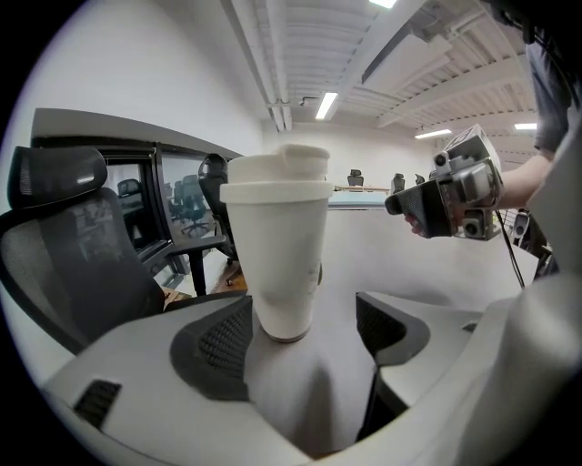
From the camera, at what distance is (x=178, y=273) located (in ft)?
3.470

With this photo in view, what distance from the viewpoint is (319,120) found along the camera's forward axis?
3.354 m

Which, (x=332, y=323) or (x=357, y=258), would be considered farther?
(x=357, y=258)

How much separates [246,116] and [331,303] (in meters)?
3.069

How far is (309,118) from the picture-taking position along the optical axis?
3301 millimetres

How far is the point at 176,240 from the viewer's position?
101.9 centimetres

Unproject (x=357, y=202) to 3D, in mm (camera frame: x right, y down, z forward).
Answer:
(459, -206, 1097)

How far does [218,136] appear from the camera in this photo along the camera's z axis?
1.280 meters

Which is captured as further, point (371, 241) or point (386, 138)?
point (386, 138)

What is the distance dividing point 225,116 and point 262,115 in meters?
2.186

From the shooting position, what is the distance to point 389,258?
0.299 m

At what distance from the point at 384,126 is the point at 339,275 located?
4869mm

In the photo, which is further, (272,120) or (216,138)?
(272,120)

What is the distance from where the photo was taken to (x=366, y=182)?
13.298 ft

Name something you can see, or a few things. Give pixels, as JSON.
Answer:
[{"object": "cup", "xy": [277, 240]}]

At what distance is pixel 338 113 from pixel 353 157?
4.642 ft

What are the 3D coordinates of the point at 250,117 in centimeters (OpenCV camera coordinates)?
(-105.8, -219.9, 222.7)

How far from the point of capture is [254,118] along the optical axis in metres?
2.456
